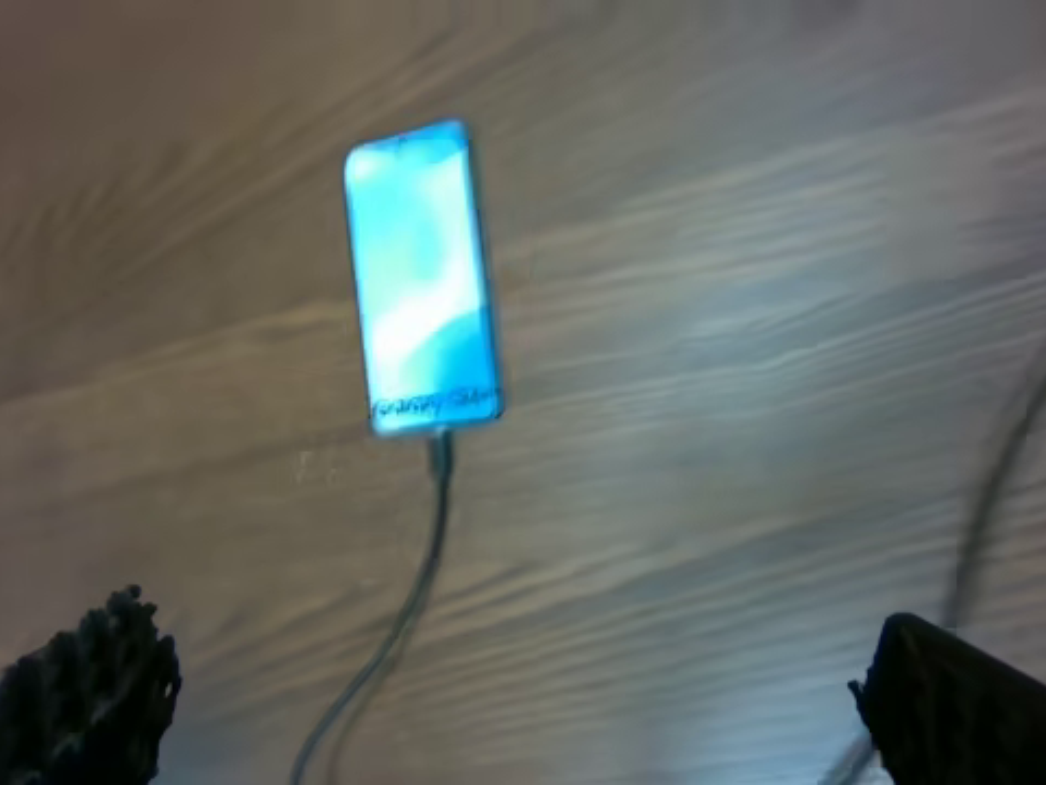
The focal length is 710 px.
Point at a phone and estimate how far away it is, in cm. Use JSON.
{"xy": [410, 188], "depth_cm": 37.8}
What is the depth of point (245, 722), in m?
0.417
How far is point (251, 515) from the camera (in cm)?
41.7
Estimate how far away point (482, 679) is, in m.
0.370
